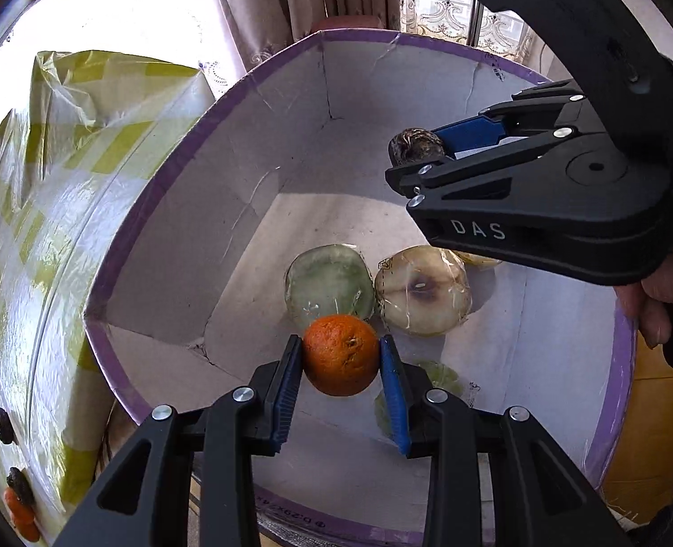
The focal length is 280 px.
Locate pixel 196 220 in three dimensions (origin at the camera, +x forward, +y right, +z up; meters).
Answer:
(0.164, -0.093, 0.035)

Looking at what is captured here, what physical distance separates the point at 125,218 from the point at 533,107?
211mm

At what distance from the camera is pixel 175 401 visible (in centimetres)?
10.3

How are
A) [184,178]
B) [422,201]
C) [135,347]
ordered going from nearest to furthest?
[422,201] < [135,347] < [184,178]

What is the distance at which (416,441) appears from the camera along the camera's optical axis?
0.06m

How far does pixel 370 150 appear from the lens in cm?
26.2

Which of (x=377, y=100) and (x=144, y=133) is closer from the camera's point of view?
(x=144, y=133)

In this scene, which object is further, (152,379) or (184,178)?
(184,178)

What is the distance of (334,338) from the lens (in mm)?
112

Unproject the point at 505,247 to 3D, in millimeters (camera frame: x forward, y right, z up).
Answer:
(61, 44, 7)

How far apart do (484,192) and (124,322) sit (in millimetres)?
177

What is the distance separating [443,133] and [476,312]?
131mm

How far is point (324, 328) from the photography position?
0.12 metres

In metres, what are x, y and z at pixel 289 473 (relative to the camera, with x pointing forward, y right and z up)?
(0.090, -0.020, -0.081)

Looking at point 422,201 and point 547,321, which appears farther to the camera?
point 547,321

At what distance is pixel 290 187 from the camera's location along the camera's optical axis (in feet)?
0.83

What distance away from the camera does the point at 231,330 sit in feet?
0.67

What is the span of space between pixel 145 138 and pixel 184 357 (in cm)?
16.5

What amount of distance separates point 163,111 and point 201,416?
0.729ft

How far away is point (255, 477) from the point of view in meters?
0.08

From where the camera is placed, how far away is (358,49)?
0.20m

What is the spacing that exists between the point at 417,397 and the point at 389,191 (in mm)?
199

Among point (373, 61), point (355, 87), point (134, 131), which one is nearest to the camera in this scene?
point (134, 131)
